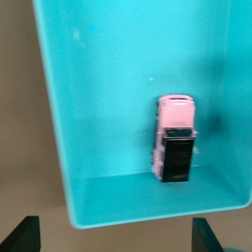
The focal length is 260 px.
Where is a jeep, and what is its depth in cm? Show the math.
Location: (174, 138)
Edge pixels: (170, 182), (180, 95)
Size in pixels = √((180 − 170)² + (182 − 95)²) = 88 px
Physical size ≈ 13.0 cm
Distance = focal length × physical size / size in pixels = 260 × 13.0 / 88 = 38.4 cm
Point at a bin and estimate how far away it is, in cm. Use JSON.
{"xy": [107, 115], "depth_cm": 38.2}
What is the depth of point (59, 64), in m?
0.29
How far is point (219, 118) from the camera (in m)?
0.40
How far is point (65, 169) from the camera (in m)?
0.30
